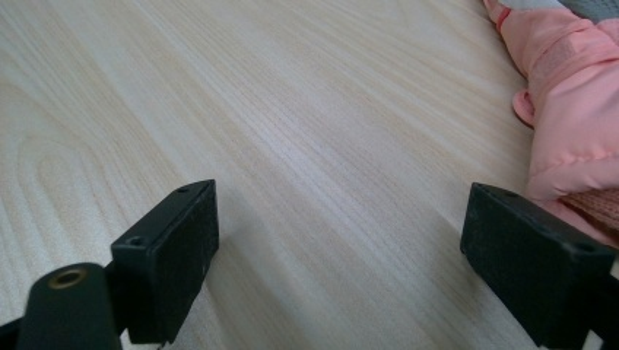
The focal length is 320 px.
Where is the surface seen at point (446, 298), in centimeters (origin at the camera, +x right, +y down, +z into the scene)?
(4.1, 3.7, 9.4)

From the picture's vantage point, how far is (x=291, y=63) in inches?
5.65

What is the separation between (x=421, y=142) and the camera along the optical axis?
0.401ft

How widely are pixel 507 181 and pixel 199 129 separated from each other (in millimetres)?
117

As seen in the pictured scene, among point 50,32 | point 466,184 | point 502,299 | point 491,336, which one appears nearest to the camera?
point 502,299

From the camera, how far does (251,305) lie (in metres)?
0.094

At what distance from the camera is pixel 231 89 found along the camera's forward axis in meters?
0.136

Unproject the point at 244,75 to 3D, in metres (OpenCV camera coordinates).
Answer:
(-0.028, -0.044, 0.140)

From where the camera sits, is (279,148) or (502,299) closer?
(502,299)

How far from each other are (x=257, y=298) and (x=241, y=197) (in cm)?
3.4

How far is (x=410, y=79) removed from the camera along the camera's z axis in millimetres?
139

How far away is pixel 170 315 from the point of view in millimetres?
64

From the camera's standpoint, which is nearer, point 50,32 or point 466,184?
point 466,184

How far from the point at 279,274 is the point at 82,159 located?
0.285ft

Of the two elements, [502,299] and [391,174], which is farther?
[391,174]

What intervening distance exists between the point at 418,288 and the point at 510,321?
0.088ft

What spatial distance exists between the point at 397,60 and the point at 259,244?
0.336 ft

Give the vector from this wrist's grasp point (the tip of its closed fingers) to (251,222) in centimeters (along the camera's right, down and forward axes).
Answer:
(-2.8, 0.9, -0.6)

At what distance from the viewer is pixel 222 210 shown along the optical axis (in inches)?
4.28

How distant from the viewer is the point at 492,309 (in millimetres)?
93

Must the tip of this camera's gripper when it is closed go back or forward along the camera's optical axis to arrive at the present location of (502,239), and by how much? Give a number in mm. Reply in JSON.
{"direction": "back", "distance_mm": 43}

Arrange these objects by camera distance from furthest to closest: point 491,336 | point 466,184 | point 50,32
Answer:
1. point 50,32
2. point 466,184
3. point 491,336

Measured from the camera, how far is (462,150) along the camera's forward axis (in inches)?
4.73

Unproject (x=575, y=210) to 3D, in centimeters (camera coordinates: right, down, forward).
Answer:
(7.6, 1.0, 9.0)

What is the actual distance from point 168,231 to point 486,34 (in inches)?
6.52

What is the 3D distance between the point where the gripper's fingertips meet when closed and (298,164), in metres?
0.017

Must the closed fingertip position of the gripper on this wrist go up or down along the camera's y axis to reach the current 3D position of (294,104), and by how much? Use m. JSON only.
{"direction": "up", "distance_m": 0.036}
